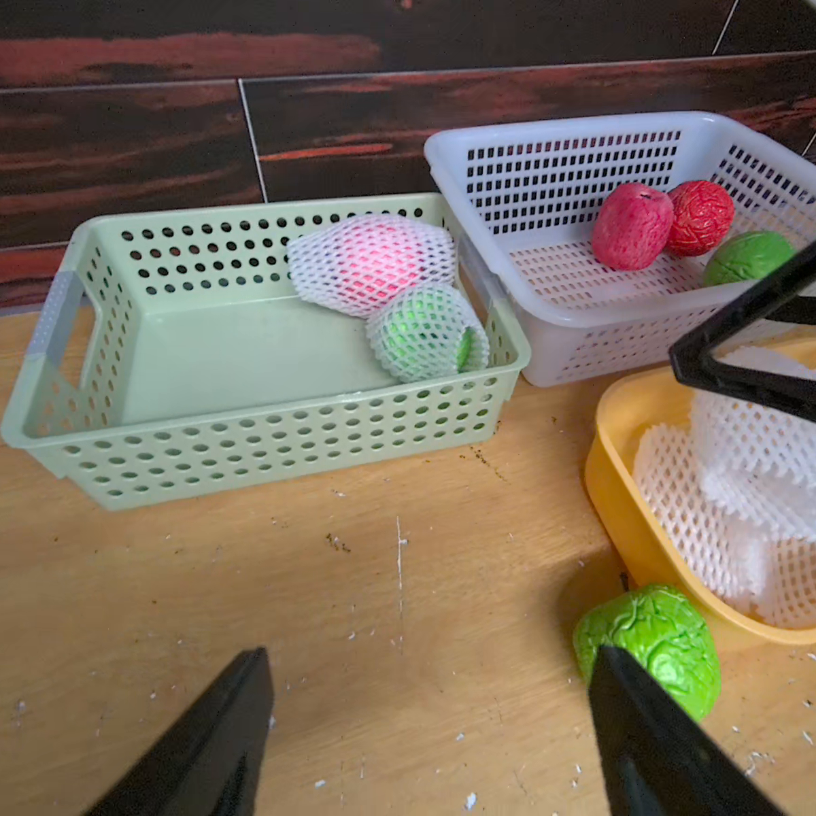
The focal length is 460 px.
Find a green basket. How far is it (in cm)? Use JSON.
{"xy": [262, 453], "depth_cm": 28.3}
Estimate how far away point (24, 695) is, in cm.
23.5
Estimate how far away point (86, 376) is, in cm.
29.6
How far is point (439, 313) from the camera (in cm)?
30.7
